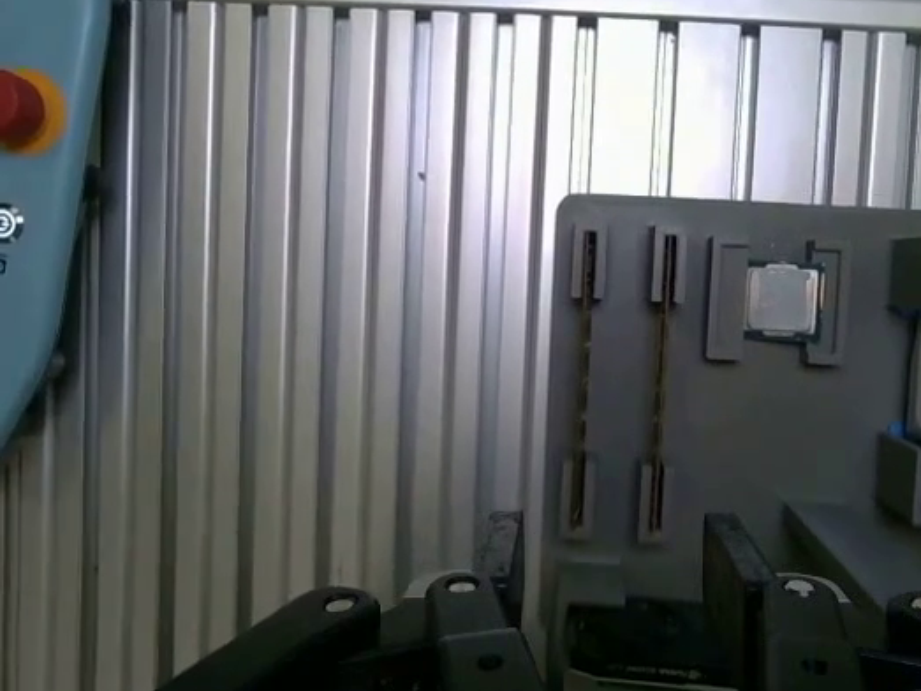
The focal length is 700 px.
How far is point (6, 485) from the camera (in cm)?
34.6
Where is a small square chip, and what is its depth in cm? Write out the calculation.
Location: (784, 291)
Edge pixels: (781, 338), (786, 262)
Apparent size = sqrt((786 - 781)^2 + (338 - 262)^2) = 76 px
Real size: about 3.5 cm
Depth = focal length * real size / apparent size = 700 * 3.5 / 76 = 32.2 cm
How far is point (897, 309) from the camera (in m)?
0.324
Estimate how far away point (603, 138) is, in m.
0.335
